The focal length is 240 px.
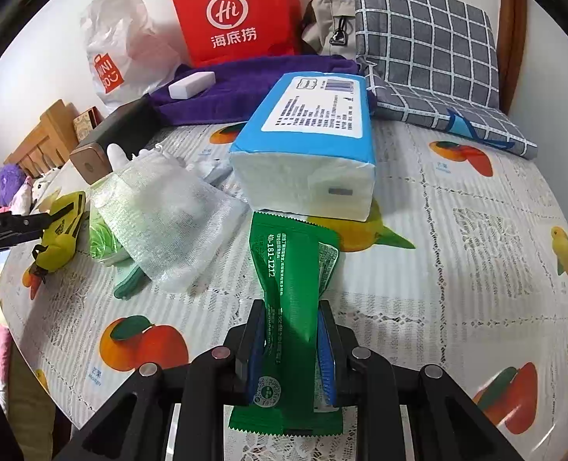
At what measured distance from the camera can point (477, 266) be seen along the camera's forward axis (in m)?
0.129

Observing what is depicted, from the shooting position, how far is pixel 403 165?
0.643 feet

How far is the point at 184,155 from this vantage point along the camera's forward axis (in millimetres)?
251

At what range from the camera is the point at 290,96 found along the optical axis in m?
0.177

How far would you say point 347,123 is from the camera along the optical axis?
0.470 feet

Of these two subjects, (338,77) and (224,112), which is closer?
(338,77)

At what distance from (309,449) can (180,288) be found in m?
0.123

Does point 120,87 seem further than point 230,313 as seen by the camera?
Yes

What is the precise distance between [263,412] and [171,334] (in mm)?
84

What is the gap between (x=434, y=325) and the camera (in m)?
0.113

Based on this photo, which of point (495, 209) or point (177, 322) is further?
point (495, 209)

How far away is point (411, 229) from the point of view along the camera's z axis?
0.509 ft

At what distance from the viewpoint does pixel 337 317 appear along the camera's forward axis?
127 mm

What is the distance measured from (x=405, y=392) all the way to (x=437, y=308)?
0.274ft

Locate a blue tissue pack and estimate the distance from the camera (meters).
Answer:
(310, 145), 0.133 meters

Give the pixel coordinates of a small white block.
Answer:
[192, 84]

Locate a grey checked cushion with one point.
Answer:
(431,55)

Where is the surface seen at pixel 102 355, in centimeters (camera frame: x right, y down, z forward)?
(-13.7, 9.0, 12.3)

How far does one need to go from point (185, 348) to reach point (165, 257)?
59mm

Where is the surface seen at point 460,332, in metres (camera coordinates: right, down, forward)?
(0.106, 0.060, 0.106)

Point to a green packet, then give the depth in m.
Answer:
[292,293], 0.112 m
